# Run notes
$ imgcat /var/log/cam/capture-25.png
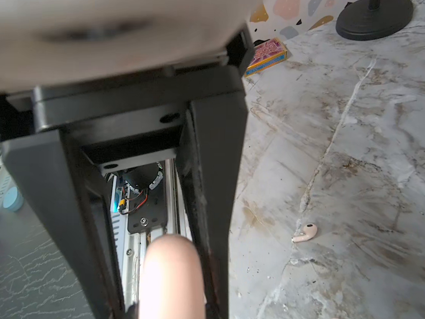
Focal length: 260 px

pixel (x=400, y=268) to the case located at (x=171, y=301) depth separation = 0.234 m.
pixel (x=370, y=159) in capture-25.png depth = 0.388 m.
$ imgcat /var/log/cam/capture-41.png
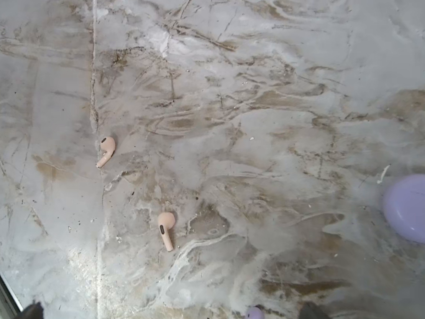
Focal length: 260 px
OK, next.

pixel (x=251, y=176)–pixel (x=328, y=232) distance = 0.076 m.
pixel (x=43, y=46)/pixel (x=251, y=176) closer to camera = Pixel (x=251, y=176).
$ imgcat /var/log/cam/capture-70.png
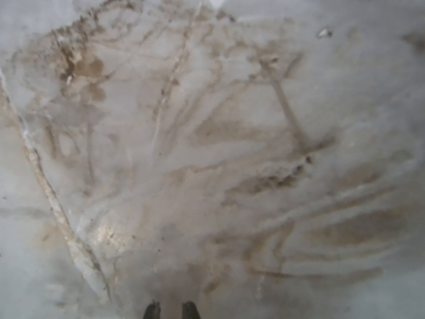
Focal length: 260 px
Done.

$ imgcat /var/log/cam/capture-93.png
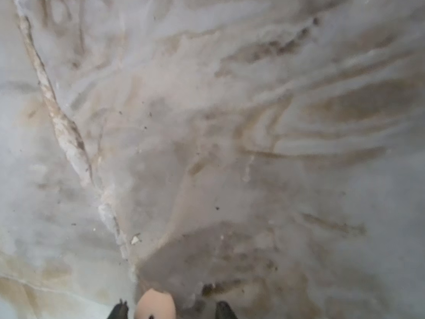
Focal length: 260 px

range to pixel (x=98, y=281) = 0.101 m.
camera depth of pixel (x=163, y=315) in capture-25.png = 0.068 m.
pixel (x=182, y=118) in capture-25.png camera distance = 0.095 m.
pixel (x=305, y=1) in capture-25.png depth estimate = 0.626 m.
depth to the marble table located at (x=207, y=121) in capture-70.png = 0.094 m.
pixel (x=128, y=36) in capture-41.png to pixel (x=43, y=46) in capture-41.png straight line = 0.124 m.
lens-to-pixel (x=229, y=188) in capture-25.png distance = 0.092 m.
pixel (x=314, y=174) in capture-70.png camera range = 0.094 m.
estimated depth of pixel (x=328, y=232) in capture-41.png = 0.230 m.
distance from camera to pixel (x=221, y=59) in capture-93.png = 0.089 m.
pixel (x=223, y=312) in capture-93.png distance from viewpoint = 0.085 m.
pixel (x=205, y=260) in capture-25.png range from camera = 0.098 m.
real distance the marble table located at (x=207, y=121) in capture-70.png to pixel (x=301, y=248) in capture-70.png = 0.053 m.
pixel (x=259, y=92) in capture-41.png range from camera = 0.277 m.
